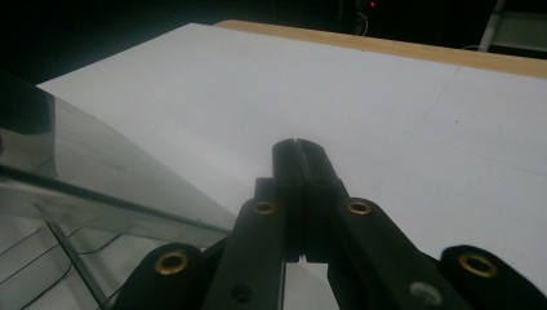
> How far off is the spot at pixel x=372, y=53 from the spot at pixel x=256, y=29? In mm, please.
256
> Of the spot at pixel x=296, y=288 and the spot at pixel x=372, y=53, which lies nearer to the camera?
spot at pixel x=296, y=288
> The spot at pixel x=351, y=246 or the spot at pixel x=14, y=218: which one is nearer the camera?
spot at pixel x=351, y=246
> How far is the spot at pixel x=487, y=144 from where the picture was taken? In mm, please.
223
